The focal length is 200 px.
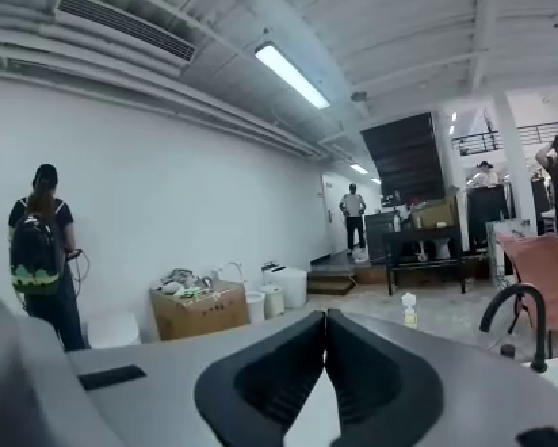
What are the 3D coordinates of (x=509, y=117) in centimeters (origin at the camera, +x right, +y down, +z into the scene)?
(307.3, -147.6, 145.6)

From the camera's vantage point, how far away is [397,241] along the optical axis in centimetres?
242.6

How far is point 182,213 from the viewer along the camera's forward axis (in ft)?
7.749

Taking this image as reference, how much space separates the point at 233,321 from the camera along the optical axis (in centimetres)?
165.6

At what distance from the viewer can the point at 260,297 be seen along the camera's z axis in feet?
7.323

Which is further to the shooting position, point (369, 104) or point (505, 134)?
point (369, 104)

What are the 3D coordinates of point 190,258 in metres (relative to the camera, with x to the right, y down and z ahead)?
(-1.026, 0.396, 2.365)

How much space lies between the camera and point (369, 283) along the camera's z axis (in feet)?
9.827

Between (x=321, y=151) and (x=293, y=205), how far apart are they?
1312 mm

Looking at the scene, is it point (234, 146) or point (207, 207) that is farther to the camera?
point (234, 146)

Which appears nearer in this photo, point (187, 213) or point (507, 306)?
point (507, 306)

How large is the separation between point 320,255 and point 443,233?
2.677 metres

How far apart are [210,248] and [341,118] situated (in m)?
2.970

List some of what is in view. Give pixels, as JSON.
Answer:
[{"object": "bottle", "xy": [411, 309]}]

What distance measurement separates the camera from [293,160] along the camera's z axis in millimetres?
4079

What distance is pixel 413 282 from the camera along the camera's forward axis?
98.11 inches

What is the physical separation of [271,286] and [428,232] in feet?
6.934

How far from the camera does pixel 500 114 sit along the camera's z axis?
1547 millimetres
